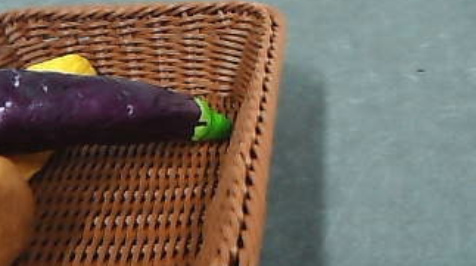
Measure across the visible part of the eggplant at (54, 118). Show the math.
Physical size ≈ 3.5 cm
Opposite edges: (53, 72), (56, 147)
Size in the image = √((56 - 53)² + (147 - 72)²) = 75 px
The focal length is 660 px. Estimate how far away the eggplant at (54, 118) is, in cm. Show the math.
Depth = focal length · physical size / size in the image = 660 · 3.5 / 75 = 30.8 cm
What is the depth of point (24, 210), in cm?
27.9
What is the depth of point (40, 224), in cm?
32.5
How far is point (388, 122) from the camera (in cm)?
42.4
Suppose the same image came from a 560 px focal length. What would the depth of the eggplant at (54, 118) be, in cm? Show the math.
Depth = focal length · physical size / size in the image = 560 · 3.5 / 75 = 26.1 cm
